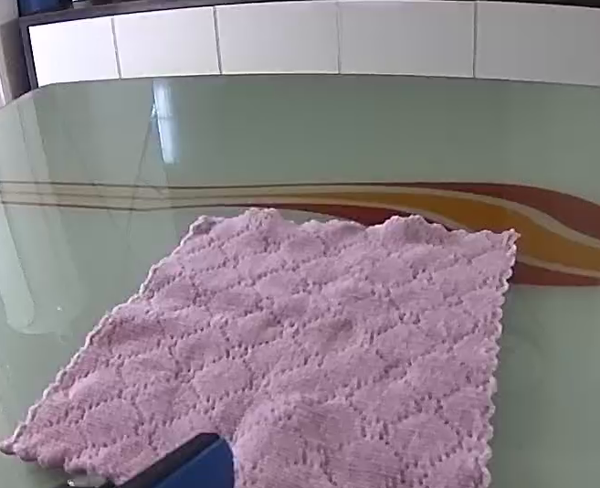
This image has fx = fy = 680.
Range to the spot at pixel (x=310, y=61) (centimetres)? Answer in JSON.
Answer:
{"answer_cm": 186.6}
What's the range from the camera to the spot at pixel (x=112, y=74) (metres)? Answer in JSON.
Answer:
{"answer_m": 2.117}
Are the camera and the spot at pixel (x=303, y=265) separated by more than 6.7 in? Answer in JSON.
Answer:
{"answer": true}
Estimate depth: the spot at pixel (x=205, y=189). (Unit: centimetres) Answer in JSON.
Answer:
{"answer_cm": 51.7}
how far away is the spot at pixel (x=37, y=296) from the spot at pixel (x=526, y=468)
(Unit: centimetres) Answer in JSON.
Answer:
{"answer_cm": 30.7}
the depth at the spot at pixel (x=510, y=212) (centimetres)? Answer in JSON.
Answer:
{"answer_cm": 43.5}
